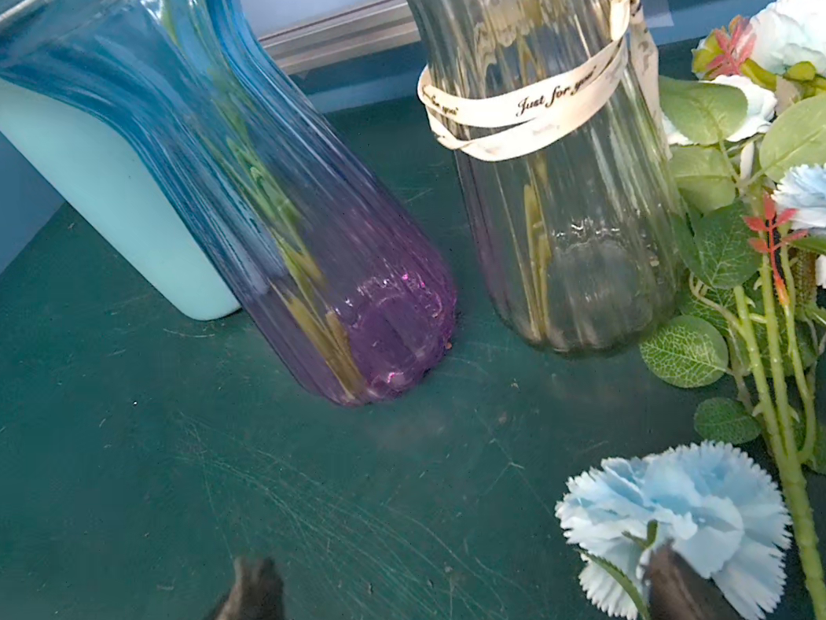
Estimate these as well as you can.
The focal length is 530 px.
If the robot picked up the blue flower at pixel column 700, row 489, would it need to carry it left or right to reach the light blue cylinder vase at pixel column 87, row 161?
left

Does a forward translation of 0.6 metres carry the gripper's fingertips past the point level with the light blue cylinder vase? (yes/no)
yes

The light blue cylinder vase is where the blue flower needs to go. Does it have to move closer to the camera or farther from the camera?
farther

